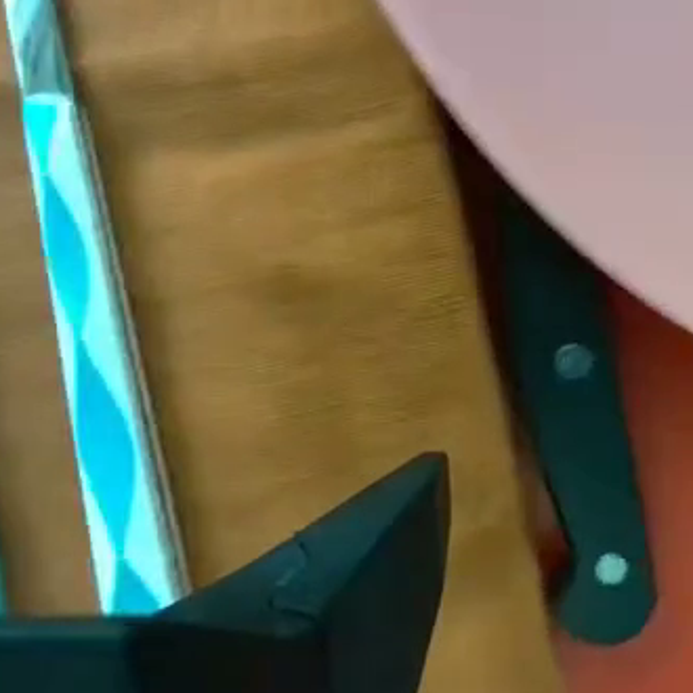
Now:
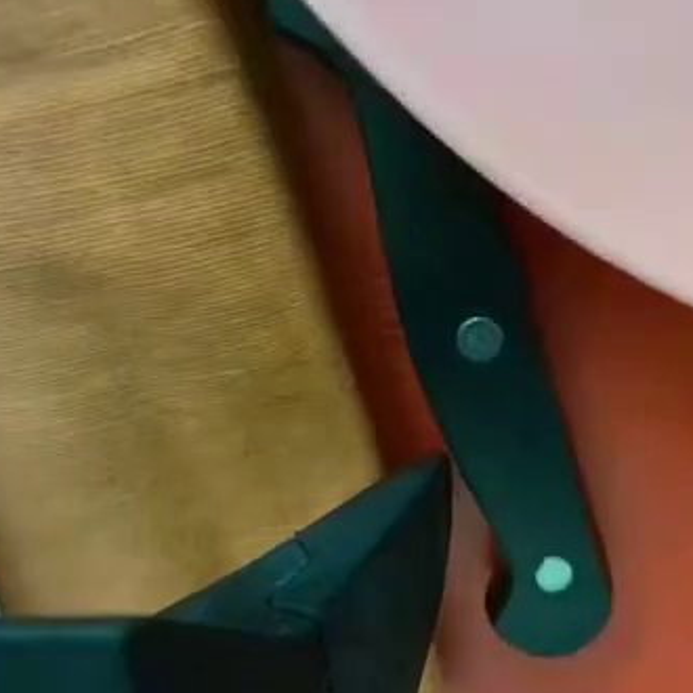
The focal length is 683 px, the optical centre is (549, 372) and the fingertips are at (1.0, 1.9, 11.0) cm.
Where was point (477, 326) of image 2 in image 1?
[573, 351]
